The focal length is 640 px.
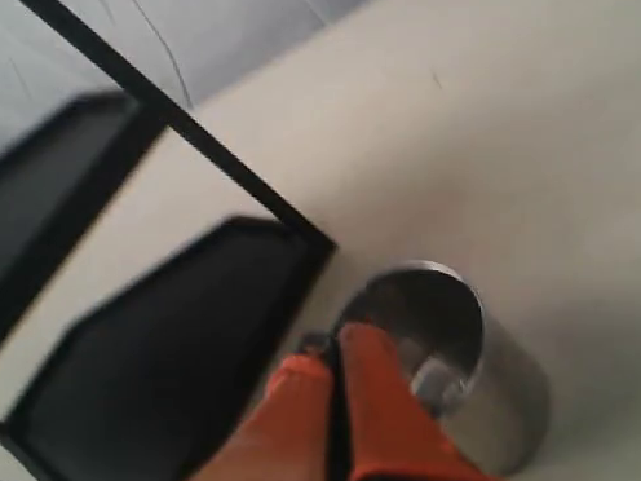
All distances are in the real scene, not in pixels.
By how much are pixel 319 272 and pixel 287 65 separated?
279mm

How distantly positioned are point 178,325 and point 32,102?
19.03 inches

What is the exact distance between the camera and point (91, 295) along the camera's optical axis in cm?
63.2

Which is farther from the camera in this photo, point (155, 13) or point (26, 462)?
point (155, 13)

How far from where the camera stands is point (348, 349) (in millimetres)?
104

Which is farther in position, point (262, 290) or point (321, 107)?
point (321, 107)

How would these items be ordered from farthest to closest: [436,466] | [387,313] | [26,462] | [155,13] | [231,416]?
[155,13] > [26,462] > [231,416] > [387,313] > [436,466]

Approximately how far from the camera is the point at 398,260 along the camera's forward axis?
394 mm

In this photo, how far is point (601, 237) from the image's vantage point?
31.6 cm

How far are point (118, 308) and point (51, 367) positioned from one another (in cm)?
8.1

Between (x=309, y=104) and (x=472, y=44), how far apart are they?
0.161 m

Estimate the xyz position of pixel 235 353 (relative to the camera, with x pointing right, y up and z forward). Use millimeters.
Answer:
(-55, -73, 423)

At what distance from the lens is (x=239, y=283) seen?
0.460 m

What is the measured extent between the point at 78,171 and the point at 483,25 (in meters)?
0.309

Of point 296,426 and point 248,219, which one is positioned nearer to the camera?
point 296,426

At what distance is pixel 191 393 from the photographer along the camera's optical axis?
0.429 m

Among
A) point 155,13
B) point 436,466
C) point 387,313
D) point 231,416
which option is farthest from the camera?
point 155,13

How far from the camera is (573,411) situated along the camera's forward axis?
0.928 ft

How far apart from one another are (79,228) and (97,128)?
6.6 cm

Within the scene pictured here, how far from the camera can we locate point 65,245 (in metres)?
0.316

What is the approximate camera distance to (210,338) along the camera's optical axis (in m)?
0.450

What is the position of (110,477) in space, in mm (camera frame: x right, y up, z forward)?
(-138, -155, 437)

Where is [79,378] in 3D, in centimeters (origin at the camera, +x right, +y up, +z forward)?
(-19.3, -11.0, 52.8)
